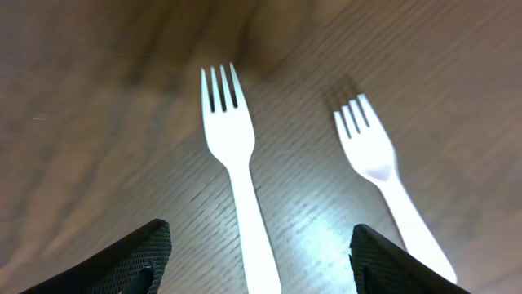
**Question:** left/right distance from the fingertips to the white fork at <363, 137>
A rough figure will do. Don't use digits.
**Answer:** Six centimetres right

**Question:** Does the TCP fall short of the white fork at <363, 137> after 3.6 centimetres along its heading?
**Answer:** Yes

